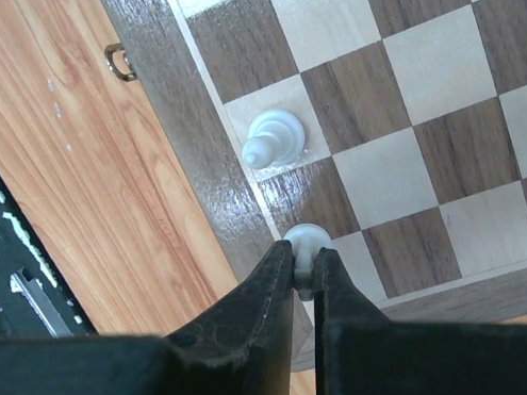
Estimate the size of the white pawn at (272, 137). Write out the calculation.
Real size ≈ 2.1 cm
Opposite edges: (246, 142), (304, 132)
Size in pixels = sqrt((304 - 246)^2 + (142 - 132)^2) = 59 px
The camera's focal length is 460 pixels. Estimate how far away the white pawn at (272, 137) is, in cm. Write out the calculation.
Depth = focal length * real size / size in pixels = 460 * 2.1 / 59 = 16.4 cm
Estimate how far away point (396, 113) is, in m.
0.157
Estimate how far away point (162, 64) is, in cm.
16.0
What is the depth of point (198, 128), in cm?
16.6
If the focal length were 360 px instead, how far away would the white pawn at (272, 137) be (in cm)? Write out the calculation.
Depth = focal length * real size / size in pixels = 360 * 2.1 / 59 = 12.8 cm
